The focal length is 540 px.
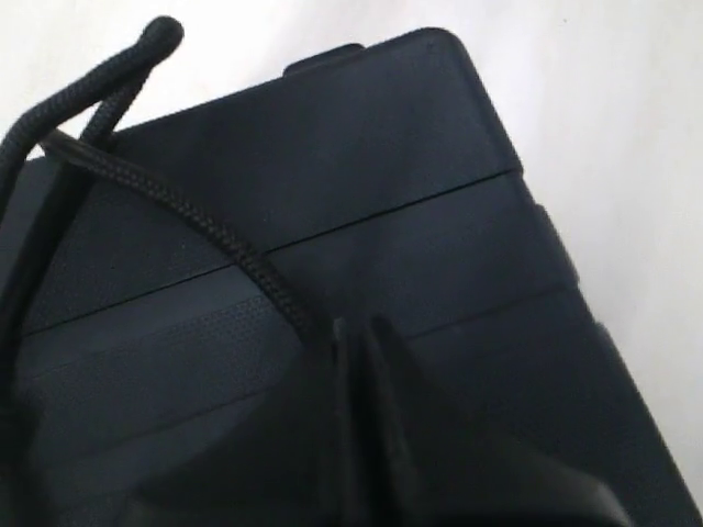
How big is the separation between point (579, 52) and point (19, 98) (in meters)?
0.255

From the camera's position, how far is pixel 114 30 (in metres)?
0.265

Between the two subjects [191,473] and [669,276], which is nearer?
[191,473]

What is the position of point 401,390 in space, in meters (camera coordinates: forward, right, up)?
(0.083, 0.008, -0.023)

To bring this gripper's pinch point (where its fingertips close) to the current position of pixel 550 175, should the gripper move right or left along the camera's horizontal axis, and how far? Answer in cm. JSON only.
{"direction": "right", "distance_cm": 7.8}

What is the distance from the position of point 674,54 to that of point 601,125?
45mm

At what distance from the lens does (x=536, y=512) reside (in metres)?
0.050

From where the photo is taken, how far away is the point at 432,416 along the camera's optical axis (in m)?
0.075

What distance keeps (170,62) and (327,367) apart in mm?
211

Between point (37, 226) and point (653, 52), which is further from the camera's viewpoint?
point (653, 52)

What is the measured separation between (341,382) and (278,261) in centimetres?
7.7

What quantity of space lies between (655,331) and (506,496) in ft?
0.556

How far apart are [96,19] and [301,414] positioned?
262mm

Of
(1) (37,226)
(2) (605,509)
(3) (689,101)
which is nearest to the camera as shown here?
(2) (605,509)

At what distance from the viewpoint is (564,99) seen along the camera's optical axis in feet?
0.736

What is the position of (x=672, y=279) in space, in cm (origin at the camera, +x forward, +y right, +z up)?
(19.8, 11.7, -1.5)

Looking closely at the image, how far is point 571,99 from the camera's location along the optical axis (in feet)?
0.735

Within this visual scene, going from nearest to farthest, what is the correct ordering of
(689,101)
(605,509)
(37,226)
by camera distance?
1. (605,509)
2. (37,226)
3. (689,101)

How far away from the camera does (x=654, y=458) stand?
0.124 meters

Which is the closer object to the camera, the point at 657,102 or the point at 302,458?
the point at 302,458

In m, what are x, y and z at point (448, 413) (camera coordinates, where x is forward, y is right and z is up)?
(0.076, 0.014, -0.024)

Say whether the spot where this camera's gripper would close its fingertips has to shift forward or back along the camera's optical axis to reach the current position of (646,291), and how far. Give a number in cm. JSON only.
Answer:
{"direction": "forward", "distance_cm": 7.8}

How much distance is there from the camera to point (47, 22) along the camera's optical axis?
272 mm

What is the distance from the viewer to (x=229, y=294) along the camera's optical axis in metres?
0.160

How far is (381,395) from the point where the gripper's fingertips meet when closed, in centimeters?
3.8

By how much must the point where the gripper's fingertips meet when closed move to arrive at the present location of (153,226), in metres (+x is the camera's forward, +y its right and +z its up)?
(0.051, -0.063, 0.036)

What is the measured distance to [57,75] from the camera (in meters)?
0.260
